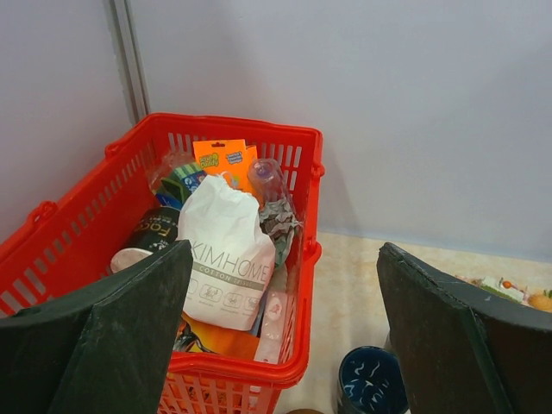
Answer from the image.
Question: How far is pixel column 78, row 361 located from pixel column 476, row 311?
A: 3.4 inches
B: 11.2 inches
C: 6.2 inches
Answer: A

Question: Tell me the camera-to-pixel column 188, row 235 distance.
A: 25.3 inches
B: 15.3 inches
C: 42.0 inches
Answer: B

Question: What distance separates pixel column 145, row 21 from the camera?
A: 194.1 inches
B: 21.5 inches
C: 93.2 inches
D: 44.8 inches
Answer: B

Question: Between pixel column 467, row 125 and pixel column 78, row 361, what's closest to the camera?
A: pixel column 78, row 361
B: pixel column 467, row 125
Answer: A

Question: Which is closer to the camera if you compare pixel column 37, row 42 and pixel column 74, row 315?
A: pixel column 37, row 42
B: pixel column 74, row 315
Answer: B

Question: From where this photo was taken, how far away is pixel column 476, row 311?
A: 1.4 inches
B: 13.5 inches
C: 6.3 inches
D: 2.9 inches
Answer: D

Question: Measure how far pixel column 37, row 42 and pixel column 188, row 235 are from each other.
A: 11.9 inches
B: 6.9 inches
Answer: A

